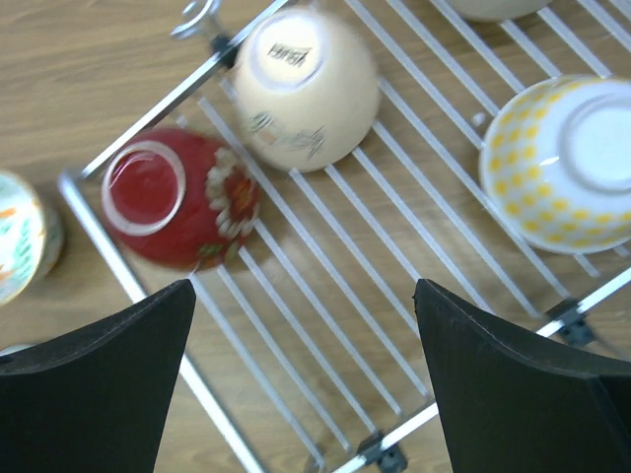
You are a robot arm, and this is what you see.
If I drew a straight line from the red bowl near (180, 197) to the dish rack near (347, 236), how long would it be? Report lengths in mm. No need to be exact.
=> 145 mm
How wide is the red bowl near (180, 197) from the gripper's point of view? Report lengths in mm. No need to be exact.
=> 105 mm
